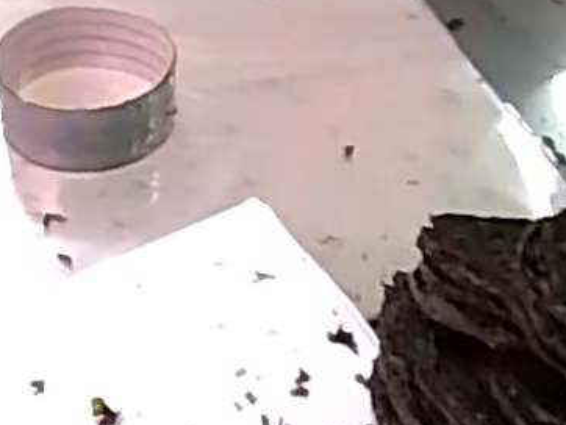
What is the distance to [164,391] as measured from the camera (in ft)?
2.74

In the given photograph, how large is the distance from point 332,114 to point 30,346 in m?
0.43

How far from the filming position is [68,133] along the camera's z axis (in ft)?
3.28

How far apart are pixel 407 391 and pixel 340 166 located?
0.37m

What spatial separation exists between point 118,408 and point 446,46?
63.3cm

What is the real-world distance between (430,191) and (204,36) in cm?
32.7

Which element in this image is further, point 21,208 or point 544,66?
point 544,66

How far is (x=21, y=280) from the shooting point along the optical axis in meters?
0.93

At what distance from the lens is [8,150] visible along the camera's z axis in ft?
3.37

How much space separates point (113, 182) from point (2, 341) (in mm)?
221

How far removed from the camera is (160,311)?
894mm

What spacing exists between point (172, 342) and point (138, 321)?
38mm

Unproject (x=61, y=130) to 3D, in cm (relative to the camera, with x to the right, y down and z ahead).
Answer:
(-21.8, -8.1, 99.6)

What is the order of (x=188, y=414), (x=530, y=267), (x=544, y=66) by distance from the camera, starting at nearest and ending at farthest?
(x=530, y=267) → (x=188, y=414) → (x=544, y=66)

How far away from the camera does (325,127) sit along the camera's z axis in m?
1.10

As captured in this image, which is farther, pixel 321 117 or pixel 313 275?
pixel 321 117

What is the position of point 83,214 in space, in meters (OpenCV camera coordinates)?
(-0.194, 0.003, 0.988)

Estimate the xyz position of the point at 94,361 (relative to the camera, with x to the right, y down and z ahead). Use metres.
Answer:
(-0.156, 0.124, 0.849)

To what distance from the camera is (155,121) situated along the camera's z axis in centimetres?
103.5

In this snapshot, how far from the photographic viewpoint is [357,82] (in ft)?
3.79

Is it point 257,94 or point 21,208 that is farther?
point 257,94

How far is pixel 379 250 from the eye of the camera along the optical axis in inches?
38.62

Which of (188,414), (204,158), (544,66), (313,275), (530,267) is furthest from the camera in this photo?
(544,66)
